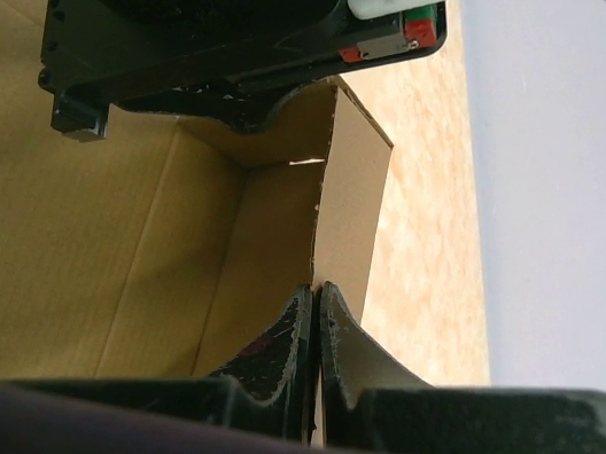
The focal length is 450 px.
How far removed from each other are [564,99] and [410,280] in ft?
1.046

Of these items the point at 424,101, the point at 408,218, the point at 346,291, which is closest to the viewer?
the point at 346,291

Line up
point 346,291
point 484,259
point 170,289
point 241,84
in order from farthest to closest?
1. point 484,259
2. point 170,289
3. point 346,291
4. point 241,84

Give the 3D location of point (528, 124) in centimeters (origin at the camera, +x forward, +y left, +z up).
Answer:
(57.0, -29.4, 13.4)

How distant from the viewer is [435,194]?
493 millimetres

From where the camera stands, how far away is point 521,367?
0.688 metres

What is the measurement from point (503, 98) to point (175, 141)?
50.3cm

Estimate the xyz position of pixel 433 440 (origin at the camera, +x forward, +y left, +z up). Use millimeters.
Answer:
(31, -9, -15)

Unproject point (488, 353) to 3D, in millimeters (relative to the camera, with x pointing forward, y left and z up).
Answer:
(699, -297, -203)

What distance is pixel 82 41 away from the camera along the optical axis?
0.357ft

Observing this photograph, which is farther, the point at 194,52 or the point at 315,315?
the point at 315,315

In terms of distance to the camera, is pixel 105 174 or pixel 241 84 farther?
pixel 105 174

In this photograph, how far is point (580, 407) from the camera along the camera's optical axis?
0.032m

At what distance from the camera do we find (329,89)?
0.546 feet

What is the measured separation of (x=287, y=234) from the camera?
22.1 centimetres

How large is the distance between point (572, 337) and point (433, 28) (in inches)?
26.80

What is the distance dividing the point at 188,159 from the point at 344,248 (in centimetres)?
9.9

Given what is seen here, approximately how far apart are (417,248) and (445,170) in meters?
0.121

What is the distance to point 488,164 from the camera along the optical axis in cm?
61.7

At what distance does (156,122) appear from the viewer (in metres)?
0.208

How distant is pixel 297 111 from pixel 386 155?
0.044m

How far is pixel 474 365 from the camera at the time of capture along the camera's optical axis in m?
0.630

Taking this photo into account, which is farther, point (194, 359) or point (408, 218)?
point (408, 218)
